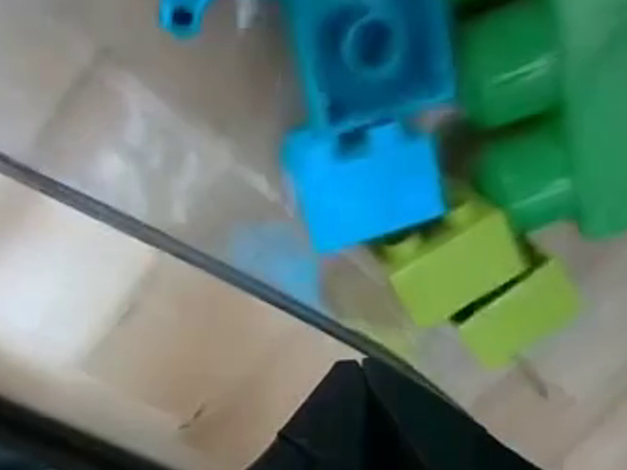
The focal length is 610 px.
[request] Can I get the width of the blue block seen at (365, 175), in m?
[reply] Just about 0.037 m.
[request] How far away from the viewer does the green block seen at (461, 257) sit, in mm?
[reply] 168 mm, roughly.
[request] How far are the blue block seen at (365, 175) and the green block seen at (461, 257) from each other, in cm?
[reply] Straight line: 3.8 cm.
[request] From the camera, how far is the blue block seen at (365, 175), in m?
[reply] 0.152 m, roughly.
